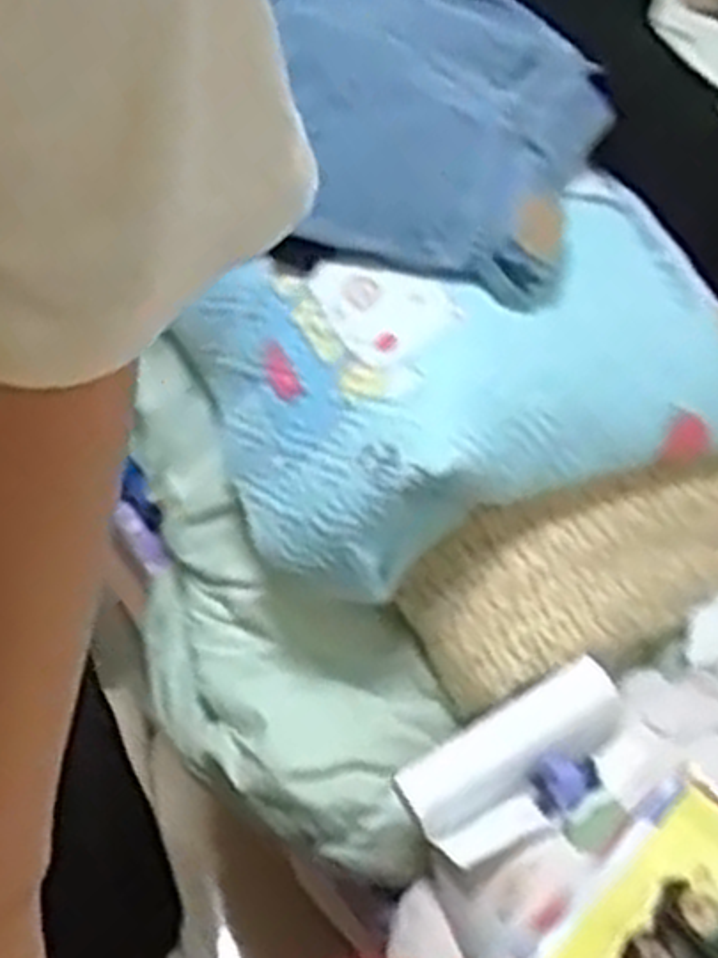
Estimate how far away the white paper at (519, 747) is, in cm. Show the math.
Endpoints: (410, 813), (616, 686)
Real size: about 18.0 cm
Apparent size = sqrt((616 - 410)^2 + (813 - 686)^2) = 242 px
Focal length: about 1370 px
Distance = focal length * real size / apparent size = 1370 * 18.0 / 242 = 101.9 cm
